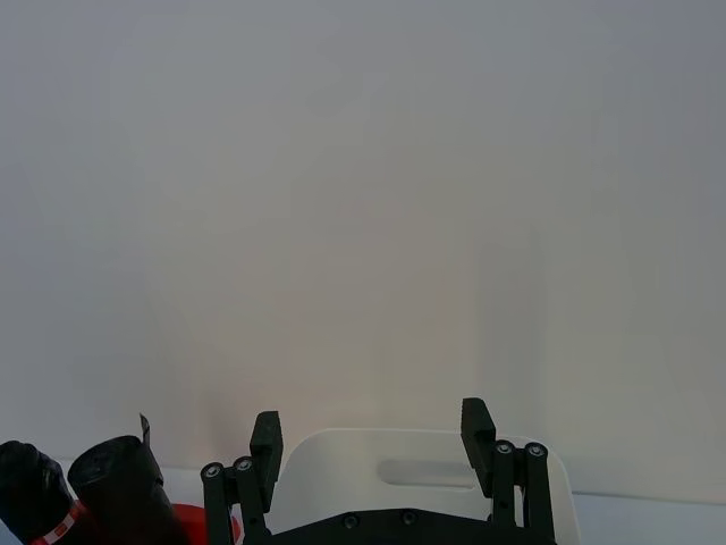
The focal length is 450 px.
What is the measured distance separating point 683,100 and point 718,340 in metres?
0.171

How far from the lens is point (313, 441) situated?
0.354 meters

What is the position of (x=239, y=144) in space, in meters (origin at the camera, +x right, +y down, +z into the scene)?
(-0.082, -0.088, 0.305)

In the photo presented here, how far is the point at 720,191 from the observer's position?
25.9 centimetres

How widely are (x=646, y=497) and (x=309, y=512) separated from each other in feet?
0.955

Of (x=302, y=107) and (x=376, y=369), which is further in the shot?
(x=376, y=369)

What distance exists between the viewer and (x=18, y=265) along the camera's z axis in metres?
0.403

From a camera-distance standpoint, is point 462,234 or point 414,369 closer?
point 462,234

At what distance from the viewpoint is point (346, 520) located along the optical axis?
0.365ft

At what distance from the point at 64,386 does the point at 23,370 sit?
47mm

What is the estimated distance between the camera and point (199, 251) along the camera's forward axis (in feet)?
1.167

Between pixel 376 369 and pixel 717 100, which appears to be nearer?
pixel 717 100

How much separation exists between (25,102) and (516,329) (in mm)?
398

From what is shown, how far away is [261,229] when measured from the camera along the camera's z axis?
1.099 ft

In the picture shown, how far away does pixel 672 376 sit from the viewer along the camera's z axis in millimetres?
326

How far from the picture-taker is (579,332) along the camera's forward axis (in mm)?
324

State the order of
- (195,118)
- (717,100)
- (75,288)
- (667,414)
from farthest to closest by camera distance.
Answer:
(75,288)
(667,414)
(195,118)
(717,100)

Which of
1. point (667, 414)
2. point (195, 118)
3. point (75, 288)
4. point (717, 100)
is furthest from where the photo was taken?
point (75, 288)

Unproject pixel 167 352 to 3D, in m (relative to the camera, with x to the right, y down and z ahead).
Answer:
(-0.181, 0.075, 0.418)

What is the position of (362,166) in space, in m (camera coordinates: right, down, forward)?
(0.001, -0.070, 0.295)

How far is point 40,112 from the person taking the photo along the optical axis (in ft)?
1.064

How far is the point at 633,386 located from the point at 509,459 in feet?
0.864

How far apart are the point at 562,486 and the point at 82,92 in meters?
0.432
